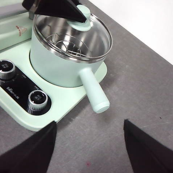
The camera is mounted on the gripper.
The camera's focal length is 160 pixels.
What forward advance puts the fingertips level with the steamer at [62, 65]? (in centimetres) 18.3 centimetres
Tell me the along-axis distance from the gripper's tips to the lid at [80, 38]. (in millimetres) 280 millimetres
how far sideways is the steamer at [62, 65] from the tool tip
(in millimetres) Left 50 millimetres
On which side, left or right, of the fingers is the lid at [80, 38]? Left
